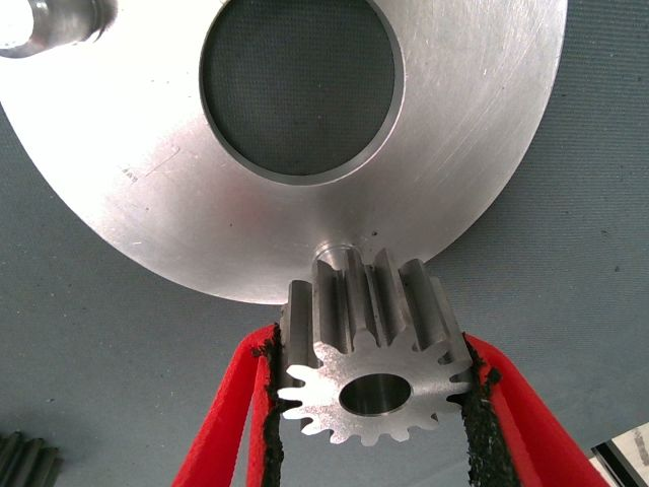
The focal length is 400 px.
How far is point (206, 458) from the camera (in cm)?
6.1
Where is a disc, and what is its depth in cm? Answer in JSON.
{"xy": [109, 114], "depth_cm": 8.9}
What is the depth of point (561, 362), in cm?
18.9
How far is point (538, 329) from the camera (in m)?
0.172
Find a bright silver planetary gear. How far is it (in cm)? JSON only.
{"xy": [377, 357], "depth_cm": 7.5}
